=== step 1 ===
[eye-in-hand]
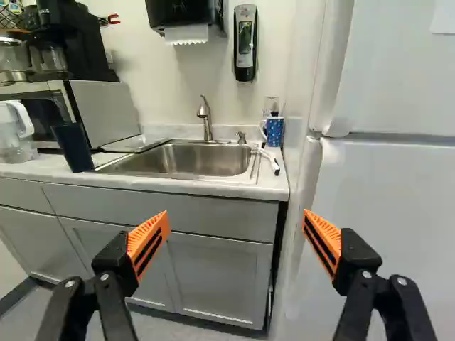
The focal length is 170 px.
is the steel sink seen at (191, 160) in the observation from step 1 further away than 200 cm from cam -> No
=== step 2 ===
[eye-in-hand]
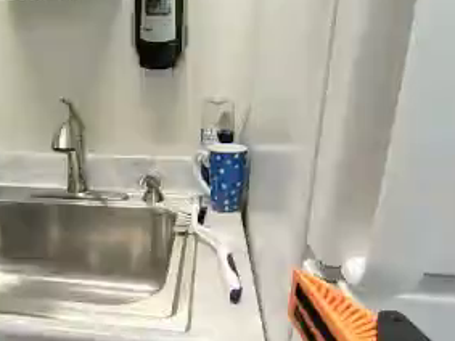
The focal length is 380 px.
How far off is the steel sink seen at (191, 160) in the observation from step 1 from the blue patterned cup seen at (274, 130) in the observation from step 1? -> Approximately 49.3 cm
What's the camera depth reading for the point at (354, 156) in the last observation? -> Approximately 25.9 cm
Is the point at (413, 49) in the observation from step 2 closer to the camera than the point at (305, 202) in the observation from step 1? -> Yes
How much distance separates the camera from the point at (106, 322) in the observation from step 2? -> Approximately 47.2 cm
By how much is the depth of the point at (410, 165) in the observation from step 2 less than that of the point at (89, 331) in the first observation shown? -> 59.7 cm
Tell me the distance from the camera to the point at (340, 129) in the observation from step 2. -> Approximately 26.6 cm
